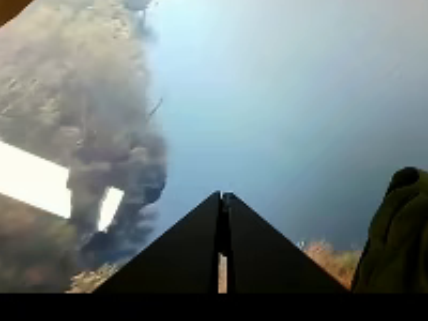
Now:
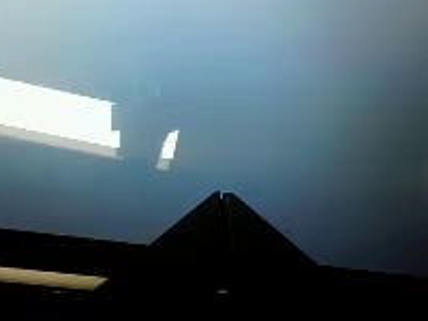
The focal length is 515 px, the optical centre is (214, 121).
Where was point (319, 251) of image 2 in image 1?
out of view
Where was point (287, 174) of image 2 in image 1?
out of view
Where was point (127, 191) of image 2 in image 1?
out of view
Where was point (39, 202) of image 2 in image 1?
out of view
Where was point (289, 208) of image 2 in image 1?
out of view
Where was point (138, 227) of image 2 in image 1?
out of view
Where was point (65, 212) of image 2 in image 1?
out of view
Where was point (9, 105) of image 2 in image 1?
out of view
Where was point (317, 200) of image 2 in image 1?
out of view
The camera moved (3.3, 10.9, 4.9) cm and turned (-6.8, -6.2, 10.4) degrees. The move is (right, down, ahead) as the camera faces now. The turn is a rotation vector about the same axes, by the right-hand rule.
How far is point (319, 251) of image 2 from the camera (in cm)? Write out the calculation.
Match in image 1: out of view, so can't triangulate
Depth ~ 46.6 cm
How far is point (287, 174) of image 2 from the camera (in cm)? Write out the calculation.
Match in image 1: out of view, so can't triangulate
Depth ~ 45.1 cm
